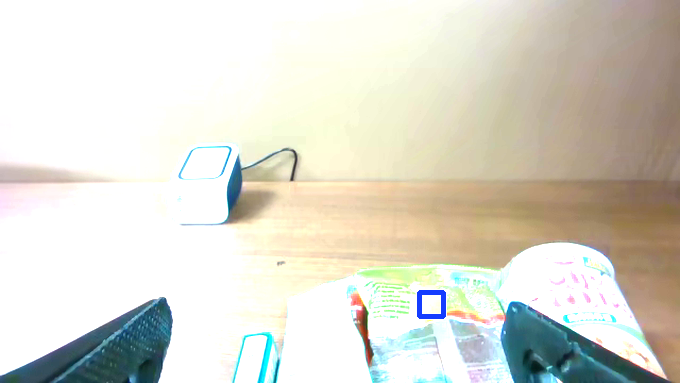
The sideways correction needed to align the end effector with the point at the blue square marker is 81 millimetres to the right.
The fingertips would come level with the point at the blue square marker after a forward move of 162 millimetres.
